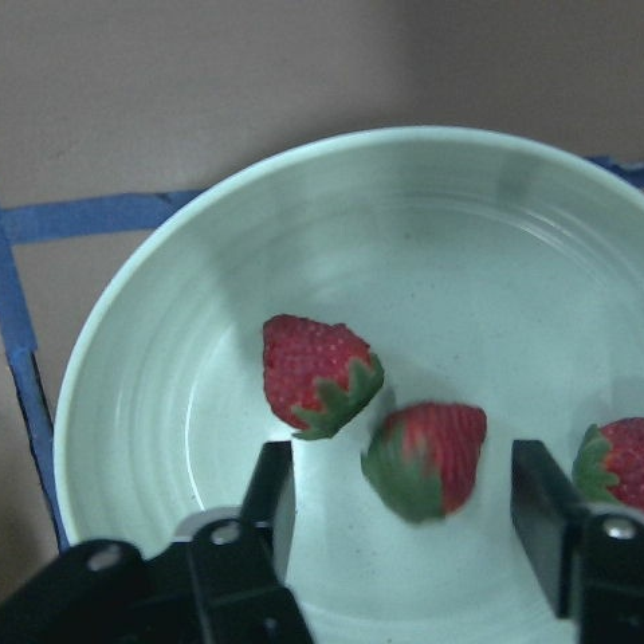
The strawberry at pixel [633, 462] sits 7 centimetres from the gripper's fingertips.
